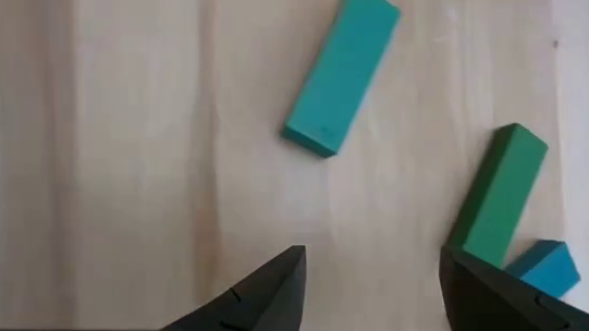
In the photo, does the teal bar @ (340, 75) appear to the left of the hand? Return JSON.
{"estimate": true}
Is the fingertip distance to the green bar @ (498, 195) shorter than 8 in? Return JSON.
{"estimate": true}
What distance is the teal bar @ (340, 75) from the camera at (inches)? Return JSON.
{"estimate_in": 5.7}
